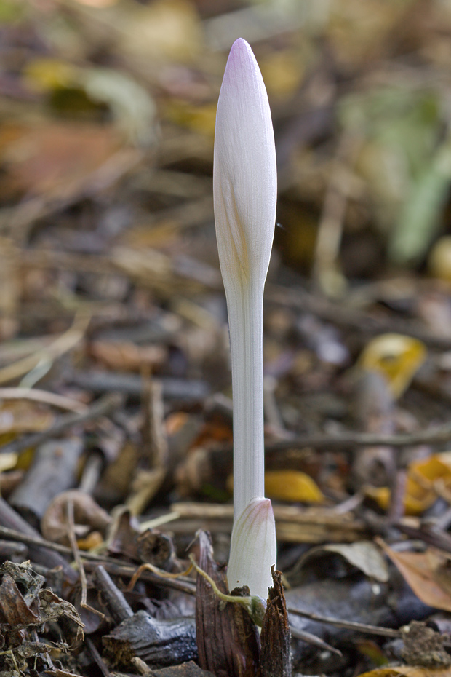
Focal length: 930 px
Along whichever side is longest, how long is the white stem located at (247, 395) (cm)? No need to be exact. Number only.
Answer: 5
What's the minimum gripper opening that fits around the papery sheath (cm)? No need to be exact. Number only.
Answer: 1
What is the length of the colchicum autumnale plant at its widest or tallest, whichever is longer (cm)? No need to be exact. Number only.
Answer: 12
Guess the length of the papery sheath. Report lengths in cm. No need to be exact. Number only.
Answer: 2
The dead leaf fragment located at (356, 557) and the colchicum autumnale plant: which of them is farther from the lens?
Answer: dead leaf fragment
